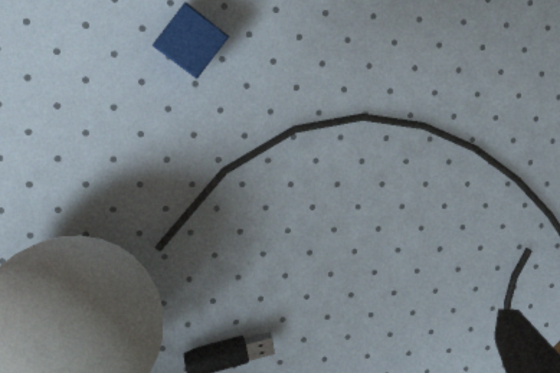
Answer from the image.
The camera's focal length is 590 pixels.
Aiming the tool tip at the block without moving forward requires 2.7 centimeters to the left and 3.2 centimeters up.
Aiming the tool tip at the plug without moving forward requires 1.8 centimeters to the left and 10.1 centimeters down.
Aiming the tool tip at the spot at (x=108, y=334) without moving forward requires 4.9 centimeters to the left and 4.9 centimeters down.
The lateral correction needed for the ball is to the left.
